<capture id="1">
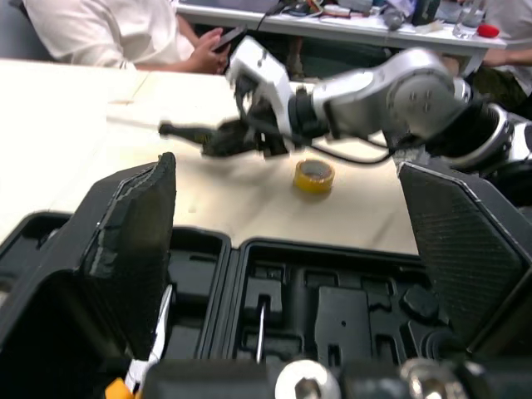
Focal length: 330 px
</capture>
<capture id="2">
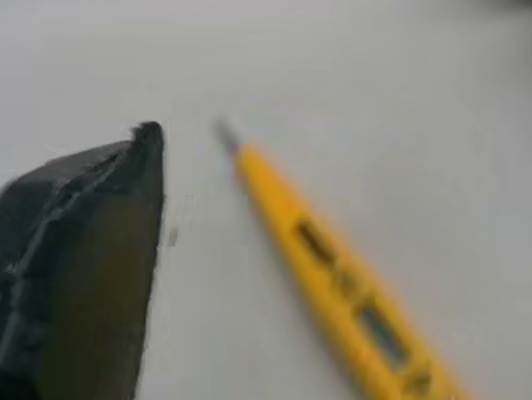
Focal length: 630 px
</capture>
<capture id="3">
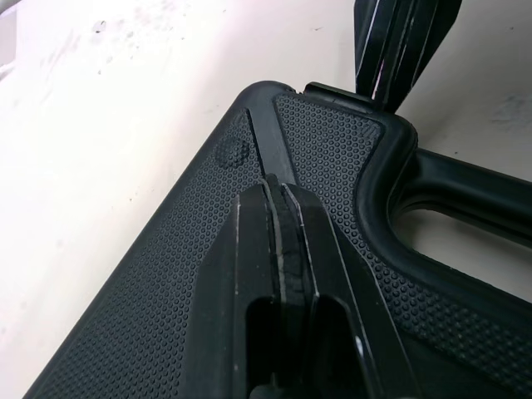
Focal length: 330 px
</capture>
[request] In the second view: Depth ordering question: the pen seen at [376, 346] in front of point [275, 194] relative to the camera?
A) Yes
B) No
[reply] A
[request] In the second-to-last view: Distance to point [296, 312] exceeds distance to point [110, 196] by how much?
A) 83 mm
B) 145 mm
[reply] A
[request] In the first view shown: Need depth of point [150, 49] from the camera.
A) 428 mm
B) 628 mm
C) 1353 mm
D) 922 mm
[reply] D
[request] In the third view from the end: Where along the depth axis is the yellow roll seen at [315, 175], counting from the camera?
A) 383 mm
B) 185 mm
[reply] A
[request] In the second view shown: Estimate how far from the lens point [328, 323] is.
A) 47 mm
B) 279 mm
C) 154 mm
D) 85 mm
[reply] C
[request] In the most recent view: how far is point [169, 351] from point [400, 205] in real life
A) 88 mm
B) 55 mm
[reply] A
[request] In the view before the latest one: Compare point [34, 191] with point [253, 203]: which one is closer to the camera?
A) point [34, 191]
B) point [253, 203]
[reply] A
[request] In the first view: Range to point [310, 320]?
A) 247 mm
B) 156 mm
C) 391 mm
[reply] A
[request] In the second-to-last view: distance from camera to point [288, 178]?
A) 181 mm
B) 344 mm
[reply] A
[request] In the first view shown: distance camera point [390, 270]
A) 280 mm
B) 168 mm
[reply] A
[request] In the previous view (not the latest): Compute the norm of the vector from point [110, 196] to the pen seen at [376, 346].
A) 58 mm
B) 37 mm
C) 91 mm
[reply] C
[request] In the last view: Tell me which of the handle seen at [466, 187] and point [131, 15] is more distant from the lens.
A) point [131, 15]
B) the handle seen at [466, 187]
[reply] A
